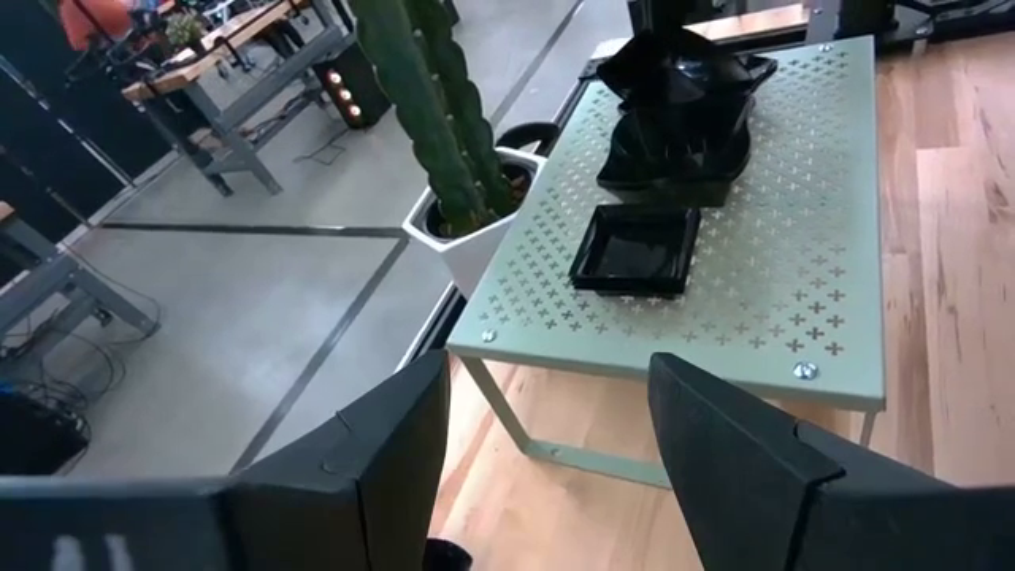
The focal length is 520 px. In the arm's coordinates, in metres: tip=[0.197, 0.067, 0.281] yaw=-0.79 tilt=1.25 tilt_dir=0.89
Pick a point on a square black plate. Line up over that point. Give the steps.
Square black plate: pixel (631, 260)
Going straight down, the gripper lands: below the image
Error right in the image ~ 0.027 m
Error up in the image ~ 0.165 m
Image right, in the arm's axes = (cos(yaw), sin(yaw)) = (cos(-0.79), sin(-0.79)) = (0.704, -0.710)
Image up, in the arm's axes = (-sin(yaw), cos(yaw)) = (0.710, 0.704)
Move = error right * image right + error up * image up = 0.027 * (0.704, -0.710) + 0.165 * (0.710, 0.704) = (0.136, 0.097) m
Goal = tip + move = (0.197, 0.067) + (0.136, 0.097) = (0.333, 0.164) m
Length of the move = sqrt(0.136**2 + 0.097**2) = 0.167 m
Already lined up (within 0.02 m)? 0.167 >= 0.02, so no
